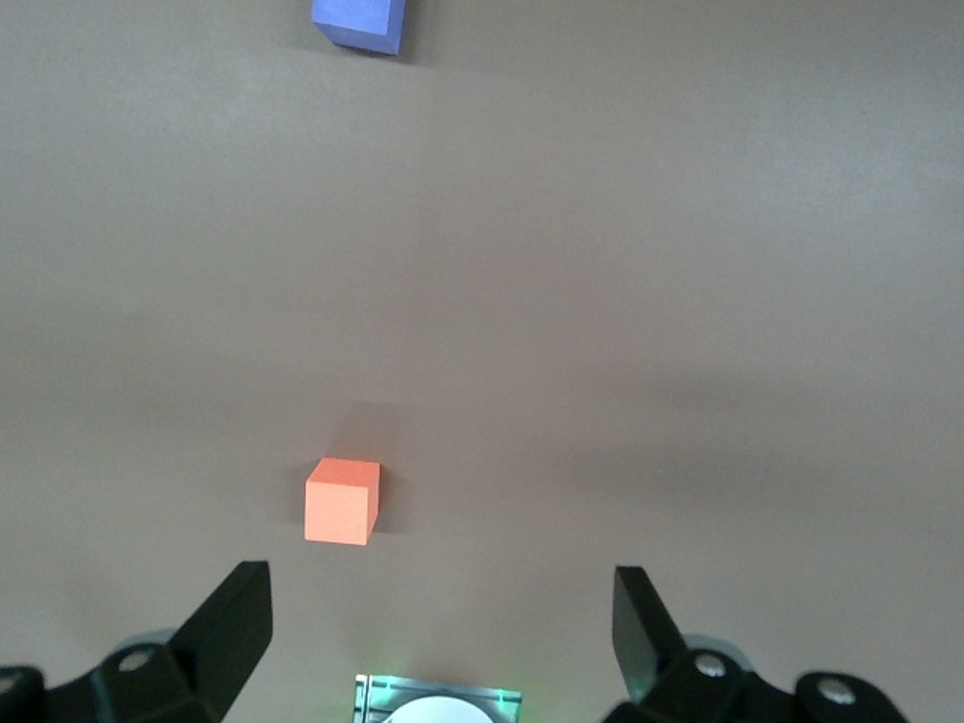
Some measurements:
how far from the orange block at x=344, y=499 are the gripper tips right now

Around 0.419m to the orange block at x=344, y=499.

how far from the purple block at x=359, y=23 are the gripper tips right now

Around 0.441m to the purple block at x=359, y=23.

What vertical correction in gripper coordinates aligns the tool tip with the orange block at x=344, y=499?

Move the gripper 0.115m down.

